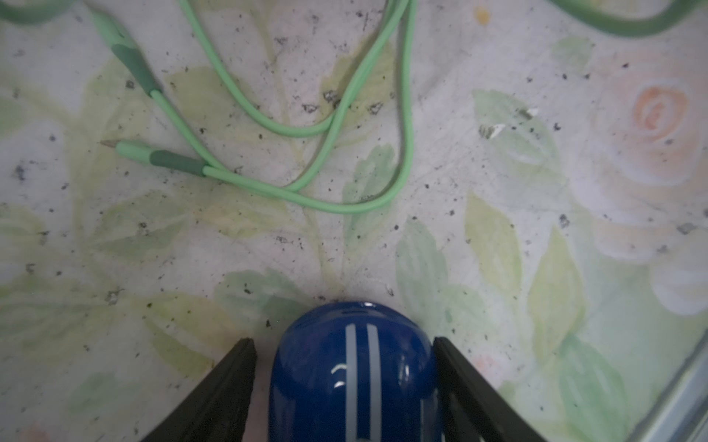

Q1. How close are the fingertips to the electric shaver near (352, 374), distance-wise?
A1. 2.2 centimeters

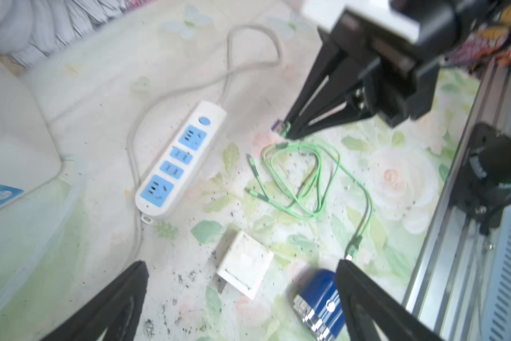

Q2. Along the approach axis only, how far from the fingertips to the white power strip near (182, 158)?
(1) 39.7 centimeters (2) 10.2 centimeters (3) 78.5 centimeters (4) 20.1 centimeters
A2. 4

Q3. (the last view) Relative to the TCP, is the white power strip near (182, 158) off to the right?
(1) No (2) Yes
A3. 1

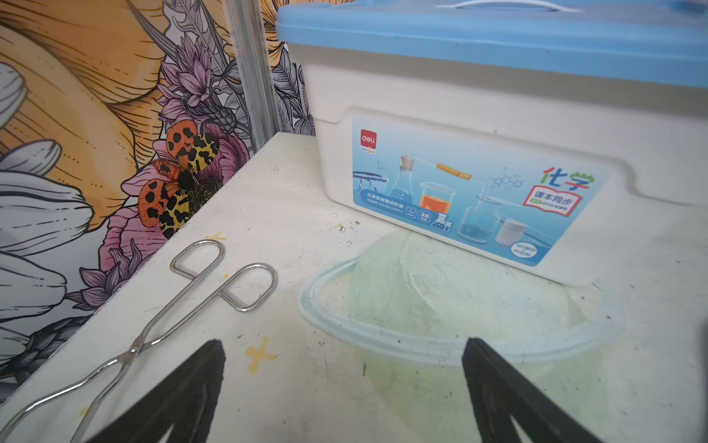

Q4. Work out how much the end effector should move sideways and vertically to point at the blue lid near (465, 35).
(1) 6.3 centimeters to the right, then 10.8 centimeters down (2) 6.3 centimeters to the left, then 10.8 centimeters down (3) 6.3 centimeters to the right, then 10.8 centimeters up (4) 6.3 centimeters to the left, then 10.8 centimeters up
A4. 3

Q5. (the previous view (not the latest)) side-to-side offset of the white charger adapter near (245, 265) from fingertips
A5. 0.2 centimeters to the right

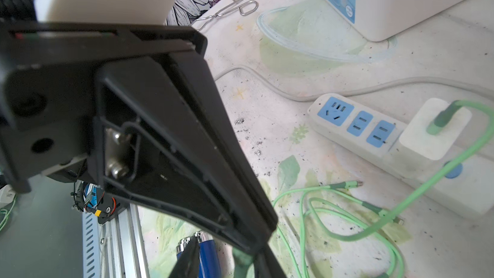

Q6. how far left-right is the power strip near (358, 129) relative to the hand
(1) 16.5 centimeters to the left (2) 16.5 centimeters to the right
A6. 2

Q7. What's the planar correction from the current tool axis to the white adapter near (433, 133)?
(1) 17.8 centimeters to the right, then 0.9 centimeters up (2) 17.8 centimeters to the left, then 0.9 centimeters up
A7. 1

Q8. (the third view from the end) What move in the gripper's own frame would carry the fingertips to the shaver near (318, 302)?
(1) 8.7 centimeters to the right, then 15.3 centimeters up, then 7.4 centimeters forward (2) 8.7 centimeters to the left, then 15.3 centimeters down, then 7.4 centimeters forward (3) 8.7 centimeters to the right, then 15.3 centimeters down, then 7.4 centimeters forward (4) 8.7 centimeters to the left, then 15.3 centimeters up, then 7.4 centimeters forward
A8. 3

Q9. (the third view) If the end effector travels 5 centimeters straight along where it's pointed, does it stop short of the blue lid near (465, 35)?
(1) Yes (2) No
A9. 1

